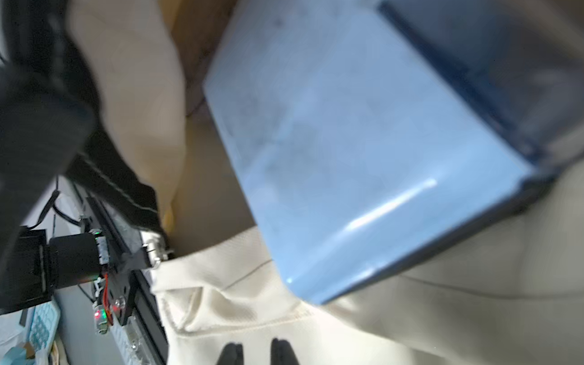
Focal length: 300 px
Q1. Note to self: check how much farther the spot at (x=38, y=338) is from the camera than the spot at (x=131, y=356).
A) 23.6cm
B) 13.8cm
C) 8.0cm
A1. A

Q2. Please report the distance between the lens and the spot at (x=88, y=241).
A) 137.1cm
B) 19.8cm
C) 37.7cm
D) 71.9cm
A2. C

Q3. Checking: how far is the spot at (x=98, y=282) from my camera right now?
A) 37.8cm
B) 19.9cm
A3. A

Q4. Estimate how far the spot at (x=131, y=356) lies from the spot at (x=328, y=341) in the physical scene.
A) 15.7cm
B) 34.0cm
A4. B

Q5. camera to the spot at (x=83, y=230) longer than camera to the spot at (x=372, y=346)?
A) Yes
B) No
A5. A

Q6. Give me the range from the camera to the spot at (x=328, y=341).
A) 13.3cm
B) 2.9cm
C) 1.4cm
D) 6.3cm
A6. A

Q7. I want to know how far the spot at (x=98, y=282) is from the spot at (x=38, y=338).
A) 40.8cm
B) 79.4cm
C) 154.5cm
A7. A

